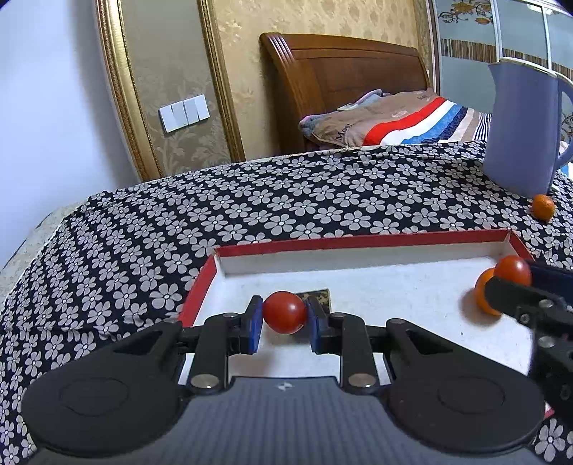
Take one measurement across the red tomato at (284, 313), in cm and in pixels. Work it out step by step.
Physical size ≈ 2.4 cm
Endpoints: (284, 290), (284, 333)
Apparent size = 333 - 290 = 43 px
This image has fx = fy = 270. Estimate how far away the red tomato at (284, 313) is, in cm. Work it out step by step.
Depth = focal length * physical size / apparent size = 270 * 2.4 / 43 = 15.1 cm
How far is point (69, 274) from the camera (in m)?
0.317
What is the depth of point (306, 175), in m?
0.442
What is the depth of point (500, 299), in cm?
10.4
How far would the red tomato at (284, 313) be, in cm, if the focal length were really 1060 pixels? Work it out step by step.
Depth = focal length * physical size / apparent size = 1060 * 2.4 / 43 = 59.2 cm
